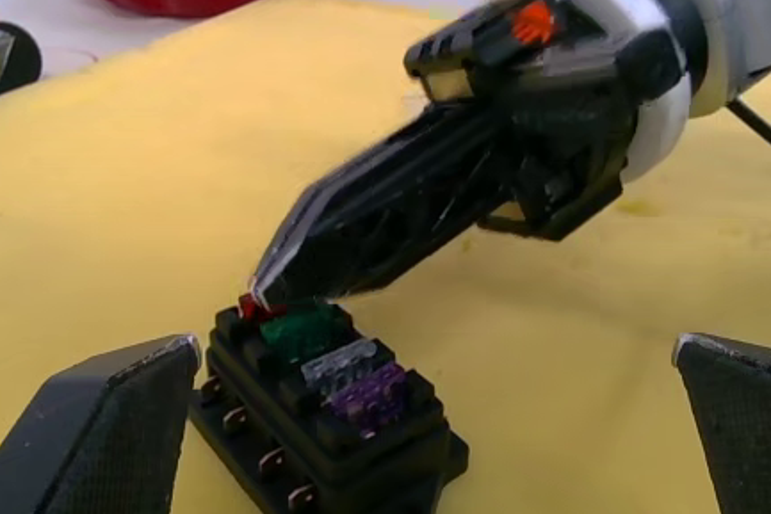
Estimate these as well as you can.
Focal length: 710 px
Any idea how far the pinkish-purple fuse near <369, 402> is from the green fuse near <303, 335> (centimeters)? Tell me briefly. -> Between the pinkish-purple fuse near <369, 402> and the green fuse near <303, 335>, the distance is 3 centimetres.
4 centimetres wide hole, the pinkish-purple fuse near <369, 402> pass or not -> Yes
